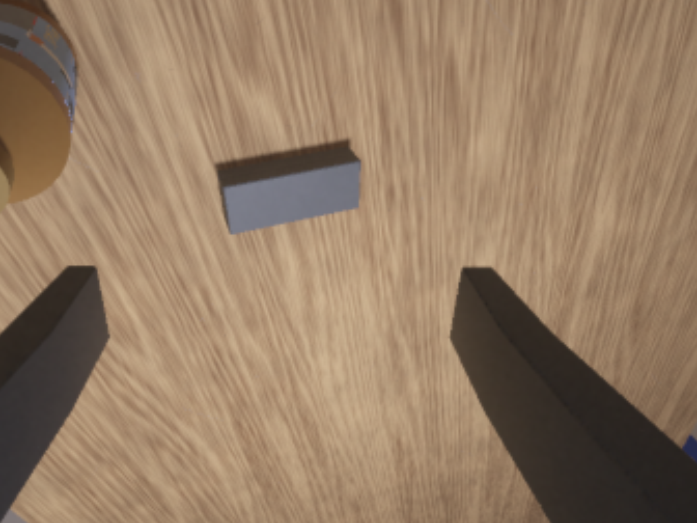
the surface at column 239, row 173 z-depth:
34 centimeters.
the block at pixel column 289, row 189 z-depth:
34 centimeters.
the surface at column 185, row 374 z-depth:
45 centimeters.
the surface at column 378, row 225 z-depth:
43 centimeters.
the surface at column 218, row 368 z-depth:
46 centimeters.
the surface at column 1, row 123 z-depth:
17 centimeters.
